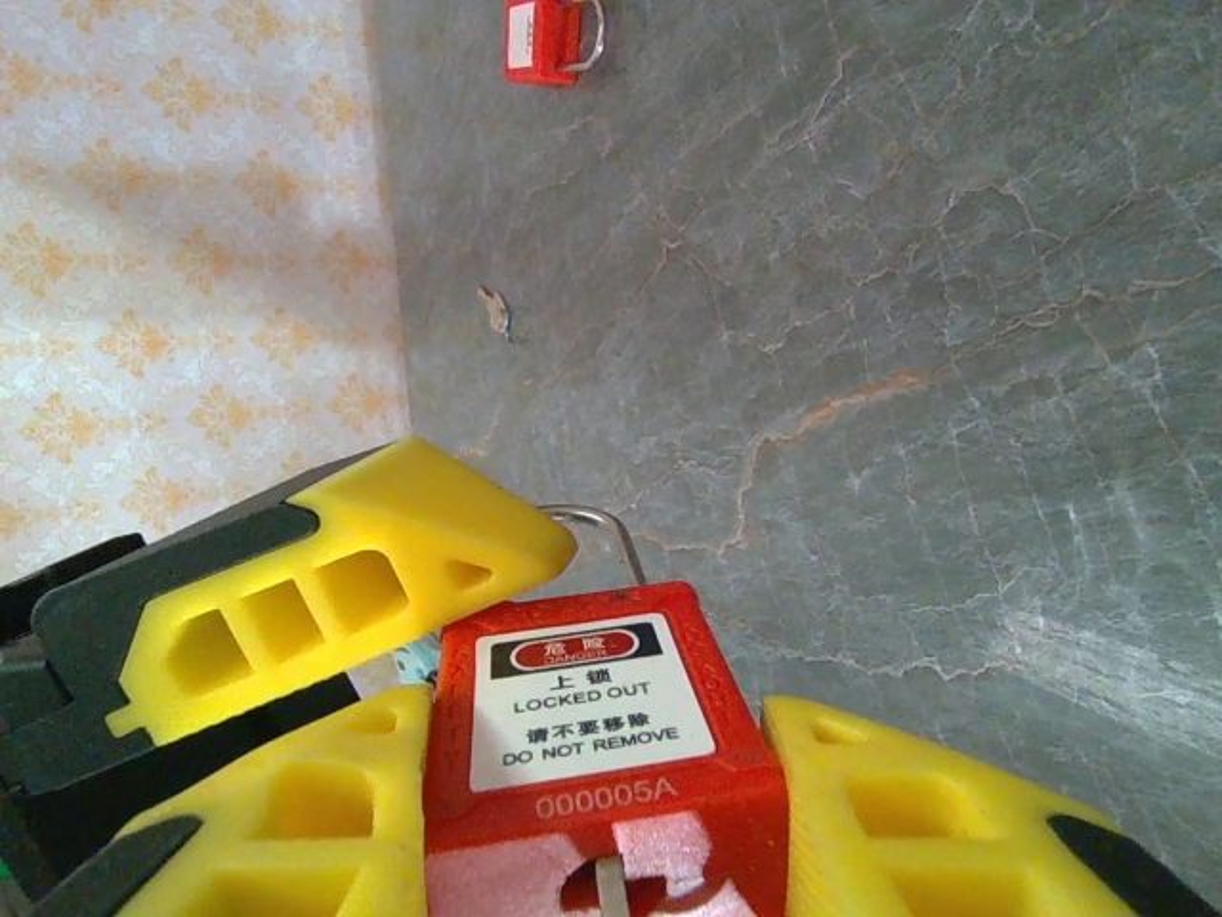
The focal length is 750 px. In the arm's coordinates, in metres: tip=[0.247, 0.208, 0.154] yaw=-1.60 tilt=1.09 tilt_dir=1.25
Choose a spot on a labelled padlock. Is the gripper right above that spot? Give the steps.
Labelled padlock: at (608, 784)
Where the gripper would land: (1190, 556)
Offset right in the picture ≈ 0.015 m (measured parallel to the ground, though from here the point appears left of the landing spot)
Offset up in the picture ≈ 0.005 m (measured parallel to the ground, though from here the point appears below the landing spot)
Picture right, in the arm's axes = (cos(yaw), sin(yaw)) = (cos(-1.60), sin(-1.60)) = (-0.029, -1.000)
Picture up, in the arm's axes = (-sin(yaw), cos(yaw)) = (1.000, -0.029)
Move = offset right × picture right + offset up × picture up = 0.015 × (-0.029, -1.000) + 0.005 × (1.000, -0.029) = (0.005, -0.015) m
Goal = tip + move = (0.247, 0.208) + (0.005, -0.015) = (0.252, 0.193) m
Length of the move = √(0.005² + (-0.015)²) = 0.016 m
Lined up (within 0.02 m)? 0.016 < 0.02, so yes
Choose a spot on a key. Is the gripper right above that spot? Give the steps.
Key: at (493, 308)
Where the gripper would land: (1190, 556)
Offset right in the picture ≈ -0.398 m
Offset up in the picture ≈ 0.050 m
Picture right, in the arm's axes = (cos(yaw), sin(yaw)) = (cos(-1.60), sin(-1.60)) = (-0.029, -1.000)
Picture up, in the arm's axes = (-sin(yaw), cos(yaw)) = (1.000, -0.029)
Move = offset right × picture right + offset up × picture up = -0.398 × (-0.029, -1.000) + 0.050 × (1.000, -0.029) = (0.062, 0.397) m
Goal = tip + move = (0.247, 0.208) + (0.062, 0.397) = (0.309, 0.605) m
Length of the move = √(0.062² + 0.397²) = 0.402 m
Lined up (within 0.02 m)? 0.402 ≥ 0.02, so no
